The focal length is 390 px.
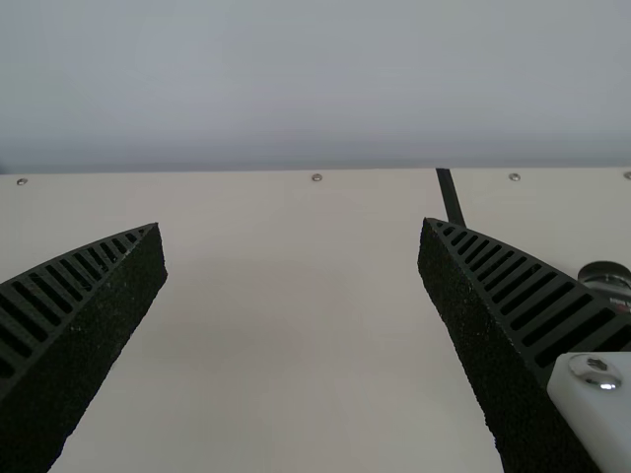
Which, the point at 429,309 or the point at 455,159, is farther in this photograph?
the point at 455,159

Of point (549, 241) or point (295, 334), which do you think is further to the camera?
point (549, 241)

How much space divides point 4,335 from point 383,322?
32.5cm

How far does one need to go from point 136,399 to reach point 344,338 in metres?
0.19

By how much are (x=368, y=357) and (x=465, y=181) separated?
275 millimetres

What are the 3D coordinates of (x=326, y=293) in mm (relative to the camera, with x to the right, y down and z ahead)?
(11, 58, 394)

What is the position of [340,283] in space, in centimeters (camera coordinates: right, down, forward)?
(2.5, 4.9, 40.0)

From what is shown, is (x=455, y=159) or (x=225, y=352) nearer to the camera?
(x=225, y=352)

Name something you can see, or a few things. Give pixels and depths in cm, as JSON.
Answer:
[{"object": "dark container", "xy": [603, 269], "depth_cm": 33.0}]

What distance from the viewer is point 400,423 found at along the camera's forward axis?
0.30 metres

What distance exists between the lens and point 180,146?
57.0cm

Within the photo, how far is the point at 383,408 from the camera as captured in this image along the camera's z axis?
12.35 inches

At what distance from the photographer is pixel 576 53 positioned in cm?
46.1

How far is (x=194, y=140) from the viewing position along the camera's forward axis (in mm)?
562

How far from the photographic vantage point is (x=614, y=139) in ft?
1.74

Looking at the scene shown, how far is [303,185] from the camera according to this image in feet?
1.68

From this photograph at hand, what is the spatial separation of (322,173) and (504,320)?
46.3 cm

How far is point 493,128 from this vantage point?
1.747 feet
